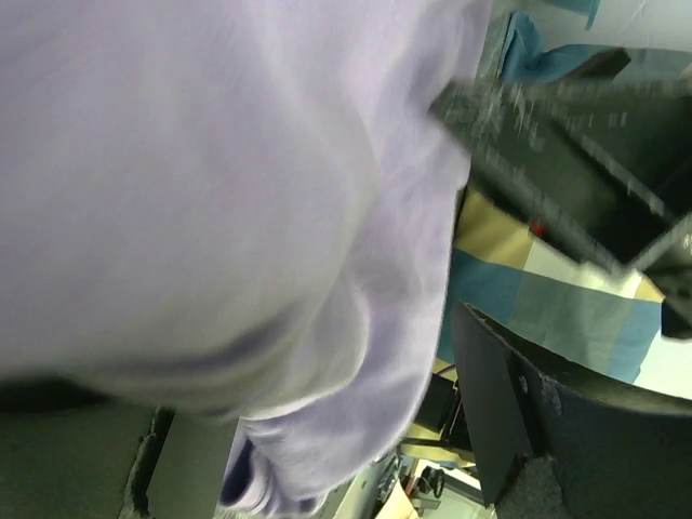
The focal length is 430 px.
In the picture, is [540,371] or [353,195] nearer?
[540,371]

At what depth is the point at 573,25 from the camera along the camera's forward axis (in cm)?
52.1

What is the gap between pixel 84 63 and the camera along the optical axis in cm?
6.5

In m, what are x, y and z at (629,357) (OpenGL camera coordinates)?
(0.356, -0.124, -0.538)

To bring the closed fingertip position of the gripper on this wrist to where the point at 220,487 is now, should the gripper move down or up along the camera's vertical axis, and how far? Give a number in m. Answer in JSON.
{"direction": "down", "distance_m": 0.045}

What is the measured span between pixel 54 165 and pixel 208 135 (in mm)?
27

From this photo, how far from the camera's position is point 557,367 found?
0.09 meters

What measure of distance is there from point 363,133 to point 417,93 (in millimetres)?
29

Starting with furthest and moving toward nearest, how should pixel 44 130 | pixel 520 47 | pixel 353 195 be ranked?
1. pixel 520 47
2. pixel 353 195
3. pixel 44 130

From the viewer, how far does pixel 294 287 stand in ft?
0.34

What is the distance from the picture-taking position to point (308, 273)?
10.6 cm

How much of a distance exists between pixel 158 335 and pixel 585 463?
0.08m

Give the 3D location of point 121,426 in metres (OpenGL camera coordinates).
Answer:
(-0.037, -0.027, -0.068)

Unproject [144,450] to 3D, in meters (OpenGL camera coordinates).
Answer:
(-0.037, -0.034, -0.075)

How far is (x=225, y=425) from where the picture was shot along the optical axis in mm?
119

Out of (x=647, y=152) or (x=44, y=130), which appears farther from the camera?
(x=647, y=152)

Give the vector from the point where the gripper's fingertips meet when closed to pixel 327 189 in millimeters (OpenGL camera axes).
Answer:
(-5, 37, 40)

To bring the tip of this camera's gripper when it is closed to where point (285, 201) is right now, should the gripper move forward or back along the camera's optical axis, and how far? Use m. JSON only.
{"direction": "back", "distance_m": 0.051}

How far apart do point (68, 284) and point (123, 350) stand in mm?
16

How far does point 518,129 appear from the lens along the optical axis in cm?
13.0

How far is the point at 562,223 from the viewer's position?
134mm

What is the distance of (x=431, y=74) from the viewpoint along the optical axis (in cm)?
14.0

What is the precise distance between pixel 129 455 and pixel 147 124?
5.7cm

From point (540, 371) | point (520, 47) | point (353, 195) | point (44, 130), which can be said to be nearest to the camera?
point (44, 130)

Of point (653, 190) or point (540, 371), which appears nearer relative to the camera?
point (540, 371)

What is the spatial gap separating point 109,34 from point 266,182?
0.04 m

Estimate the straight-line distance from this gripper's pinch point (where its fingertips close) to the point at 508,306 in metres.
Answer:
0.46
